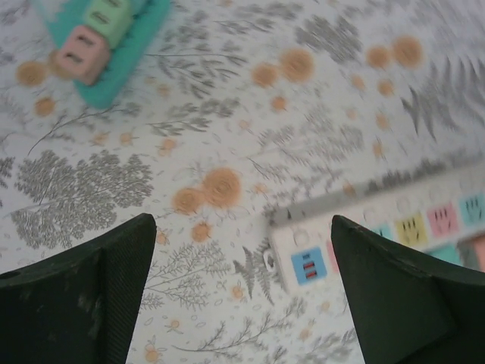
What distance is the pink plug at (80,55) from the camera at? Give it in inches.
10.0 inches
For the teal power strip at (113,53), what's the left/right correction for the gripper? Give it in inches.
5.2 inches left
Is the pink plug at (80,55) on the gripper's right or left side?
left
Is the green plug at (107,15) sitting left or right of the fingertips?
left
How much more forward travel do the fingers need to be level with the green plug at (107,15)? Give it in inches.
7.8 inches
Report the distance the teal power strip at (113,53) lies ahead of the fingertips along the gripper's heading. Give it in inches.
8.3 inches
